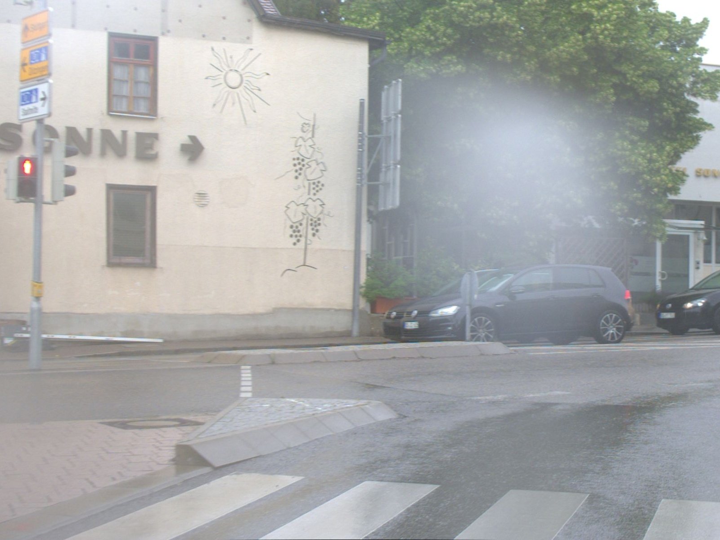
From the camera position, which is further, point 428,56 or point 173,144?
point 428,56

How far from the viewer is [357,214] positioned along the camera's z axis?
33107 mm

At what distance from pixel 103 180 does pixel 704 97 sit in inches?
810

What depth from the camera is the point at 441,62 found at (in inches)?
1343

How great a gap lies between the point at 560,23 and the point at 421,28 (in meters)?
3.90

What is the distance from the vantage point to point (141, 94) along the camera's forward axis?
31.3 metres

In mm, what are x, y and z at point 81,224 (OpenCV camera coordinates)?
(-5526, -898, 30575)

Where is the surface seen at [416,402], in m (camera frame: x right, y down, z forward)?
(0.57, 1.32, 15.43)

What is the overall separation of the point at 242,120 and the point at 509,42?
6.52m

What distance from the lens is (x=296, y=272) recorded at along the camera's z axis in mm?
32511

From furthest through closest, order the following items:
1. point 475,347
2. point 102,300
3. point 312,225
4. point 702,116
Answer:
1. point 702,116
2. point 312,225
3. point 102,300
4. point 475,347

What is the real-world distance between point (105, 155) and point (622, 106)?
12082 mm

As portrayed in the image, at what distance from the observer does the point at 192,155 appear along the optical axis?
3161 centimetres

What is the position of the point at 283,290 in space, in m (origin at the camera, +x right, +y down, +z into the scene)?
(-1.60, 0.42, 32.35)

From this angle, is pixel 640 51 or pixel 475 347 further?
pixel 640 51

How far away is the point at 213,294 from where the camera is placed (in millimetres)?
31710

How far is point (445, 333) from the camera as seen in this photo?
2572cm

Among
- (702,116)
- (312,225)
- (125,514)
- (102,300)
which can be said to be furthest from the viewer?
(702,116)

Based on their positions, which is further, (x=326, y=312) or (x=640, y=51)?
(x=640, y=51)

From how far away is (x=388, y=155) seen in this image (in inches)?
1368

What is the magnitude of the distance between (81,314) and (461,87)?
10.3 meters

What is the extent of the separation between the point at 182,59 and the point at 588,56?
30.7 ft

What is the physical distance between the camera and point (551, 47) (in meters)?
35.2
